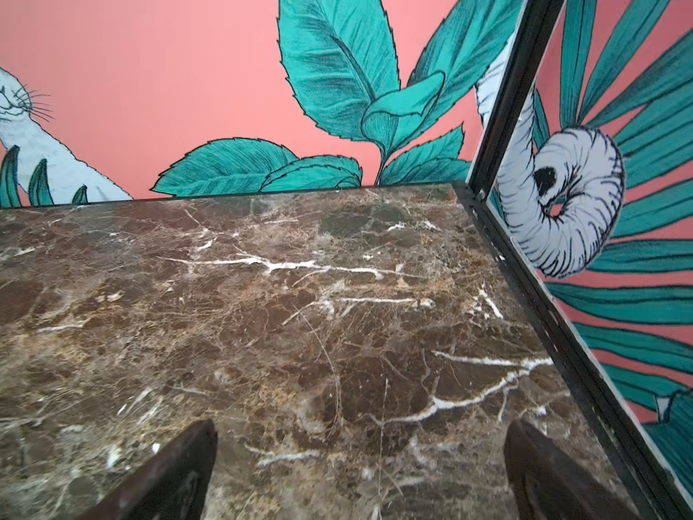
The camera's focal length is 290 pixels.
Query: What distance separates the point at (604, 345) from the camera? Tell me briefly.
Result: The z-distance from the camera to the point at (604, 345) is 0.304 metres.
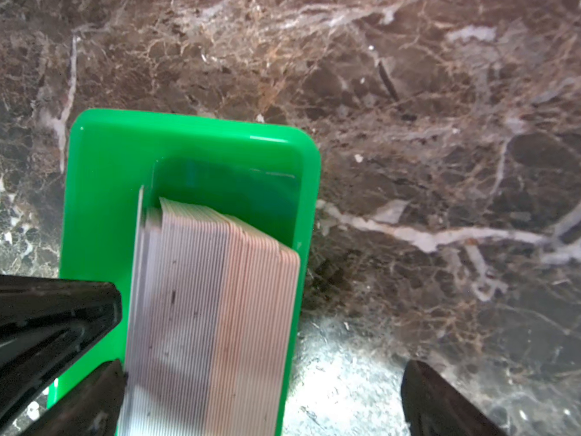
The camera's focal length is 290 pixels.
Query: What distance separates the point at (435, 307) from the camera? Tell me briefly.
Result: The z-distance from the camera to the point at (435, 307) is 0.122 metres.
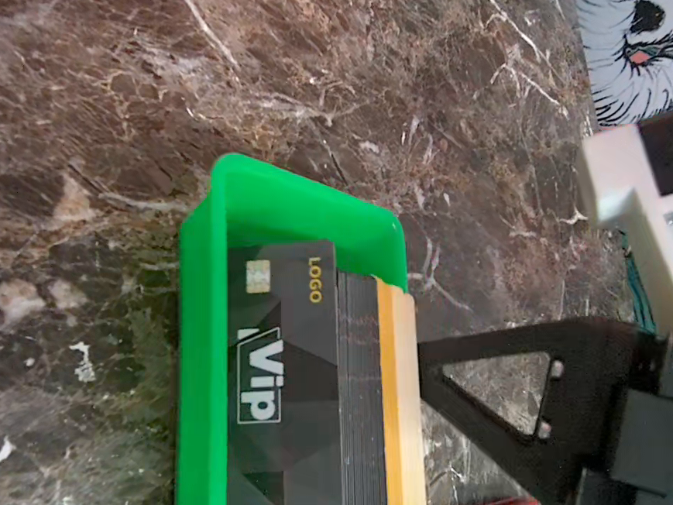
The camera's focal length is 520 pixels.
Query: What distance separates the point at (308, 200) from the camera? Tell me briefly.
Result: The z-distance from the camera to the point at (308, 200) is 0.192 metres.
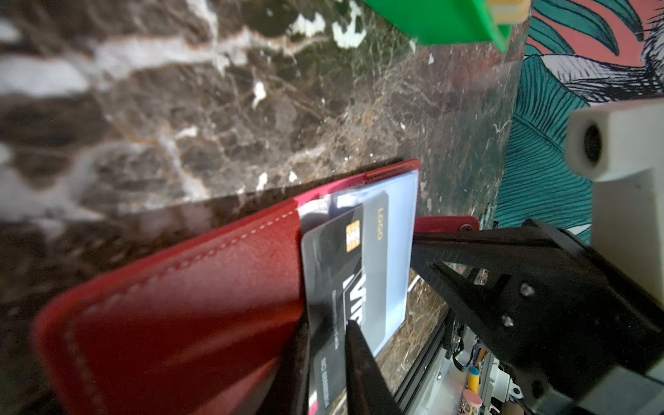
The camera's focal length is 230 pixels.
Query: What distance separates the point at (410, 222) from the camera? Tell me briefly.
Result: The z-distance from the camera to the point at (410, 222) is 0.139 metres.
